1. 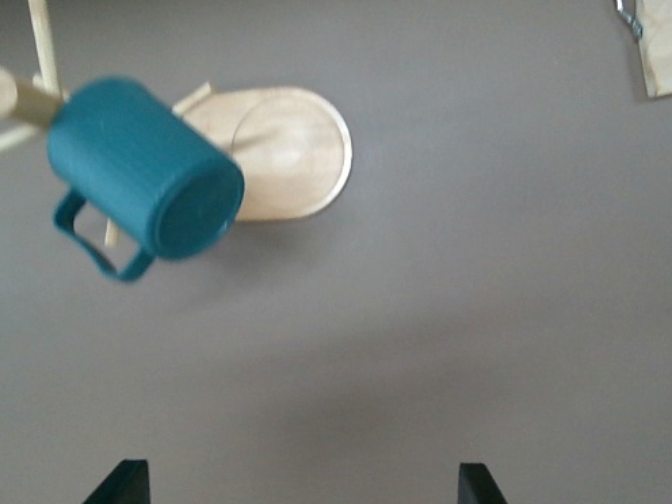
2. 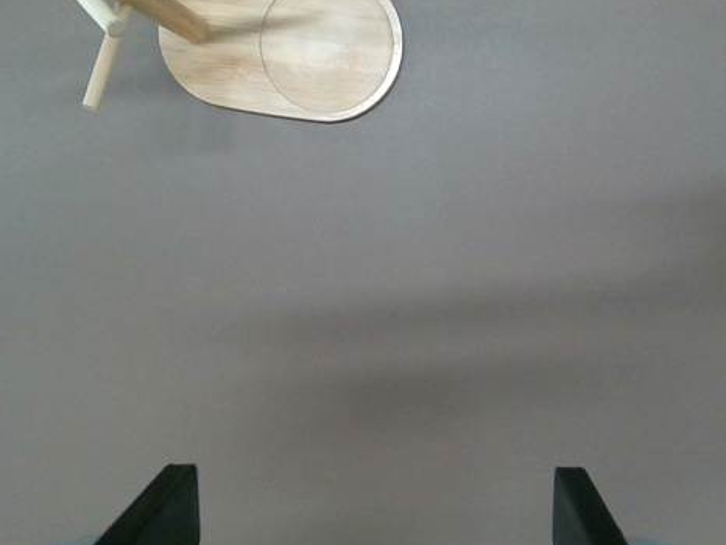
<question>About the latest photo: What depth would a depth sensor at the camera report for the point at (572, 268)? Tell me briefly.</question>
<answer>The point at (572, 268) is at a depth of 56 centimetres.</answer>
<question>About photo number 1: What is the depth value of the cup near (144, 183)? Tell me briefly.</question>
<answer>The cup near (144, 183) sits 29 centimetres from the camera.</answer>
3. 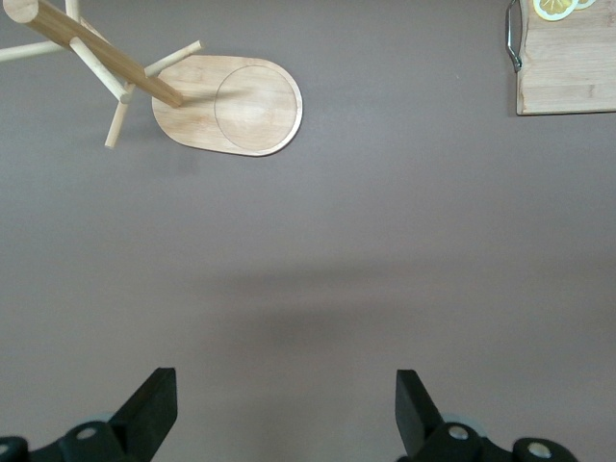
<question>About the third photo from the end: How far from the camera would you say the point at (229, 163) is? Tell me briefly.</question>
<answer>Seen from the camera, the point at (229, 163) lies at a depth of 32 centimetres.</answer>
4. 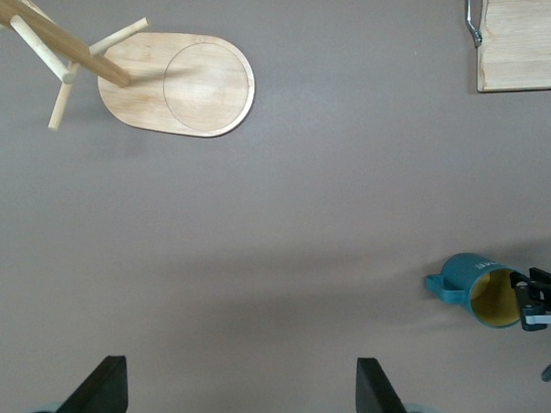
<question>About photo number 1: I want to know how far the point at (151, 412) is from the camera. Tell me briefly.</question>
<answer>The range from the camera to the point at (151, 412) is 59 centimetres.</answer>
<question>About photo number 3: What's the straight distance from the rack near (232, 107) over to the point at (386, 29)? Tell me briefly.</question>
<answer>The distance of the rack near (232, 107) from the point at (386, 29) is about 25 centimetres.</answer>
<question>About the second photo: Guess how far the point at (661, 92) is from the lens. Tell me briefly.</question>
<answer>Seen from the camera, the point at (661, 92) lies at a depth of 52 centimetres.</answer>
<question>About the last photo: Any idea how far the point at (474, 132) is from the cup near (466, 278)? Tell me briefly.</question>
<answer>The point at (474, 132) and the cup near (466, 278) sit about 21 centimetres from each other.</answer>
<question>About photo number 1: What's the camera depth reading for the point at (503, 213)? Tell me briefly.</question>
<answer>From where the picture was taken, the point at (503, 213) is about 56 centimetres away.</answer>
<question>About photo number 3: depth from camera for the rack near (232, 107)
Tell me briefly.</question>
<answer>In camera coordinates, the rack near (232, 107) has a depth of 54 centimetres.</answer>
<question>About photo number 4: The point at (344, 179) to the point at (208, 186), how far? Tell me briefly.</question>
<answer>The straight-line distance between the point at (344, 179) and the point at (208, 186) is 20 centimetres.</answer>
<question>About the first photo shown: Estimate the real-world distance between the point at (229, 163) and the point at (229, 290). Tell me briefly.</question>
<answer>Straight-line distance, the point at (229, 163) to the point at (229, 290): 28 centimetres.</answer>
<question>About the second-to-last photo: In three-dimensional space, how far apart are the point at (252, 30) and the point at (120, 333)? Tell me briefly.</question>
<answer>Going straight from the point at (252, 30) to the point at (120, 333) covers 51 centimetres.</answer>
